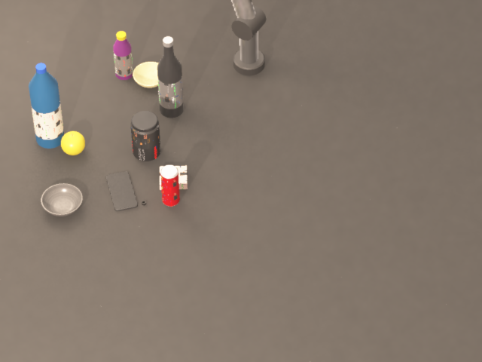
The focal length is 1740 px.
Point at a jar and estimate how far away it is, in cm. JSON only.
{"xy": [145, 136], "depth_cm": 523.6}
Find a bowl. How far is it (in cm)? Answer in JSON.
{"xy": [62, 199], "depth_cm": 522.4}
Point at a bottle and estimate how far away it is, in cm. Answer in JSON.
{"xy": [123, 57], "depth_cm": 548.7}
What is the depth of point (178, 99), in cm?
539.8
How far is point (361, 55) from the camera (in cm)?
562.7
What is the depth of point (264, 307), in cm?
495.4
